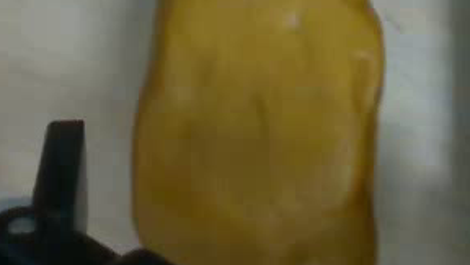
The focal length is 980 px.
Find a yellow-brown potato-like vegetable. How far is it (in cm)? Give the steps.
Location: (253, 169)
Edges: (140, 109), (376, 119)
Span in the image = √((376 − 140)² + (119 − 109)²) = 236 px
True span ≈ 5.0 cm
Depth = focal length × true span / span in the image = 980 × 5.0 / 236 = 20.8 cm
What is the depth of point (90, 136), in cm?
25.5
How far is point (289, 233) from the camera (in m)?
0.20
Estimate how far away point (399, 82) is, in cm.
25.1
